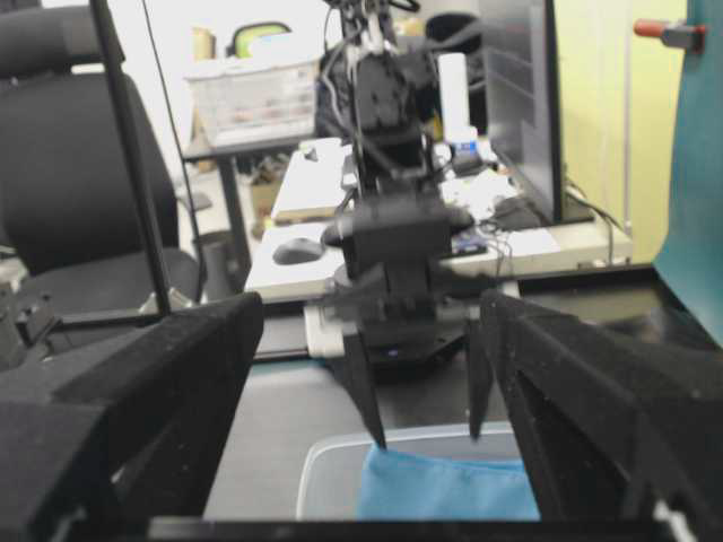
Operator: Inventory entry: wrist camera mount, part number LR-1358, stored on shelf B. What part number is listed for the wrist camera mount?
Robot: The listed part number is LR-1358.
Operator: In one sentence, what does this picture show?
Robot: It shows a robot workspace with dark gripper parts over a folded-looking blue cloth, with an office desk and chair in the background.
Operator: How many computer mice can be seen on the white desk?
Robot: One mouse.
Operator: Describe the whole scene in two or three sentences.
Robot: The view looks past dark gripper fingers toward a blue cloth lying in a shallow, pale container on a dark surface. Behind it are a black robot arm or gripper, a cluttered white desk with a computer mouse and a monitor, and a black office chair on the left. A white basket full of items and a pale yellow surface are visible farther back.
Operator: By how much does the camera's distance to pixel (470, 198) exceed its distance to pixel (375, 480)? No need to be exact. Write numbers in words.
Robot: ninety centimetres
